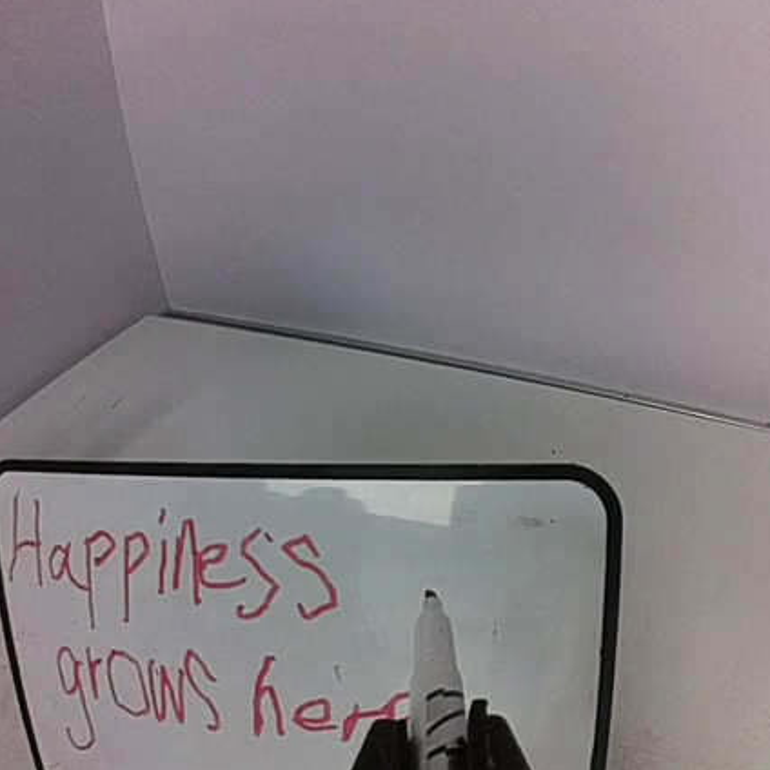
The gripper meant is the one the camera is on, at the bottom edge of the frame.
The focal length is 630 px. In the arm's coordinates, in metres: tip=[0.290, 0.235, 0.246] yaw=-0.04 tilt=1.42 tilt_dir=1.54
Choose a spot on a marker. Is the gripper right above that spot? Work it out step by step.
Marker: pixel (433, 656)
Spot straight below the gripper: below the picture
Offset right in the picture ≈ -0.004 m
Offset up in the picture ≈ 0.022 m
Picture right, in the arm's axes = (cos(yaw), sin(yaw)) = (cos(-0.04), sin(-0.04)) = (0.999, -0.040)
Picture up, in the arm's axes = (-sin(yaw), cos(yaw)) = (0.040, 0.999)
Move = offset right * picture right + offset up * picture up = -0.004 * (0.999, -0.040) + 0.022 * (0.040, 0.999) = (-0.003, 0.022) m
Goal = tip + move = (0.290, 0.235) + (-0.003, 0.022) = (0.287, 0.257) m
Length of the move = sqrt((-0.003)^2 + 0.022^2) = 0.022 m
Lined up (within 0.02 m)? 0.022 >= 0.02, so no
